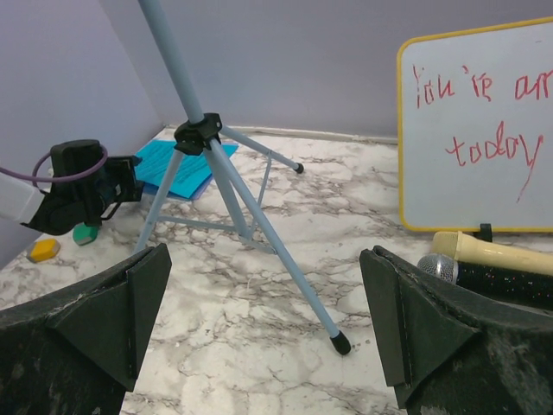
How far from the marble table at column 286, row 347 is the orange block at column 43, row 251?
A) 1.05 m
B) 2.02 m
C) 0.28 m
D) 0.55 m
D

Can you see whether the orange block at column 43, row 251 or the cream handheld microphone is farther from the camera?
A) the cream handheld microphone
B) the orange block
B

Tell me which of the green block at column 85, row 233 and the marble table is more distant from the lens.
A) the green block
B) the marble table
A

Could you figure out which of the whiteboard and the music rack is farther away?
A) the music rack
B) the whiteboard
B

